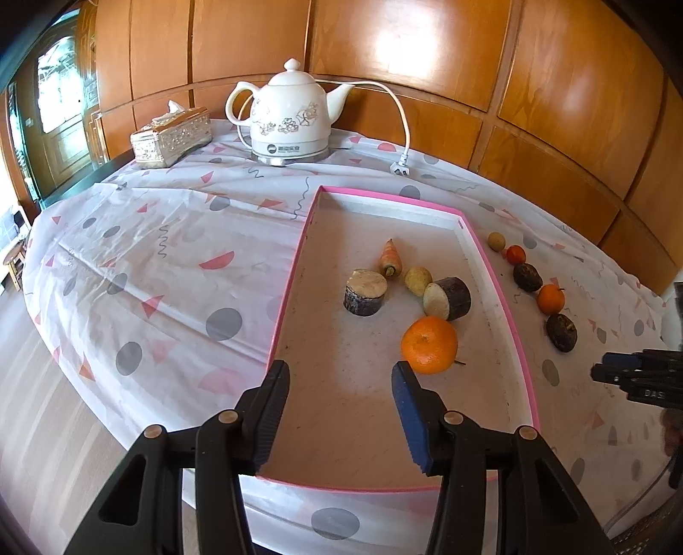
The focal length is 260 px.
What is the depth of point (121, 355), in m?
0.161
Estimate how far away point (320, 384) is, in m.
0.170
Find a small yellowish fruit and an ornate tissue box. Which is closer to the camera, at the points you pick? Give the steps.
Small yellowish fruit: at (417, 280), depth ≈ 21.8 cm
Ornate tissue box: at (171, 137), depth ≈ 38.0 cm
Depths: 21.8 < 38.0
Answer: small yellowish fruit
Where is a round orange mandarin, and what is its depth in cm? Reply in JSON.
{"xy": [428, 345], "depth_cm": 16.3}
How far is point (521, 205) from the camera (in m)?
0.392
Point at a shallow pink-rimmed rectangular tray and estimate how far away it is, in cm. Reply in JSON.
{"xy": [295, 273], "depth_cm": 20.3}
